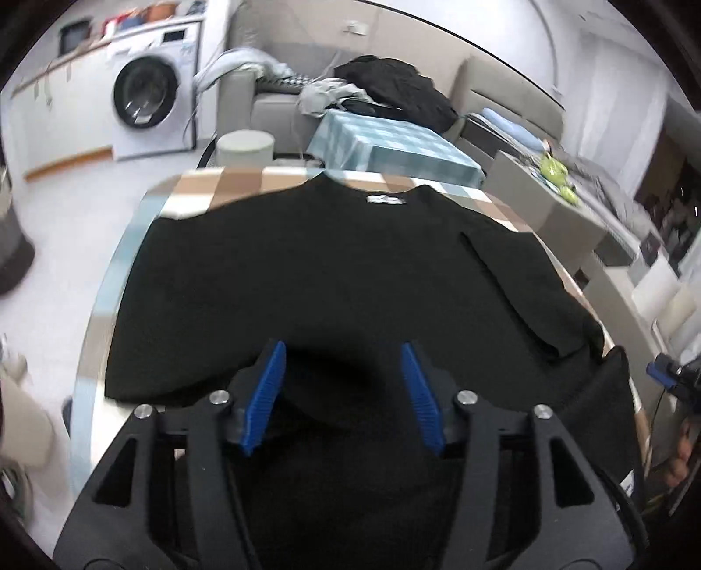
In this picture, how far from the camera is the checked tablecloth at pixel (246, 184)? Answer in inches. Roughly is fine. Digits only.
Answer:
16
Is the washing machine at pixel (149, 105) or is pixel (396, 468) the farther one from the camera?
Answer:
washing machine at pixel (149, 105)
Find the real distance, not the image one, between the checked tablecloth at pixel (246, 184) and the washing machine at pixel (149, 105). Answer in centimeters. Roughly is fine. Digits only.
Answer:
164
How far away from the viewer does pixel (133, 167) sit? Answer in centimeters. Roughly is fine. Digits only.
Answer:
129
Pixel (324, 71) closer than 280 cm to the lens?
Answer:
yep
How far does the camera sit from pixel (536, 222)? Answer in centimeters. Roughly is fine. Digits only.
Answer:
64
